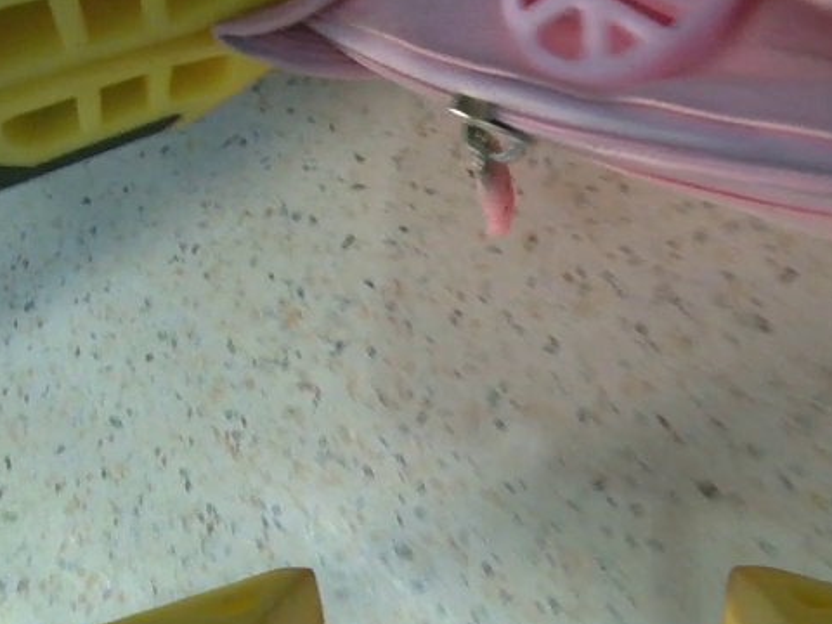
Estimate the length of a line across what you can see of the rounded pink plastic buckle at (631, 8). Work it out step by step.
Physical span ≈ 3.3 cm
Opposite edges: (503, 8), (741, 8)
Span in the image = 741 - 503 = 238 px
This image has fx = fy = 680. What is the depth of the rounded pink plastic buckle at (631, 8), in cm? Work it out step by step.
Depth = focal length · physical span / span in the image = 680 · 3.3 / 238 = 9.4 cm
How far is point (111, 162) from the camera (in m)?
0.195
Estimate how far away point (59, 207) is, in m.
0.198
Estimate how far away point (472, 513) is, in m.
0.155
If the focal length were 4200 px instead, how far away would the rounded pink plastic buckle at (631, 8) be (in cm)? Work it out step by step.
Depth = focal length · physical span / span in the image = 4200 · 3.3 / 238 = 58.2 cm
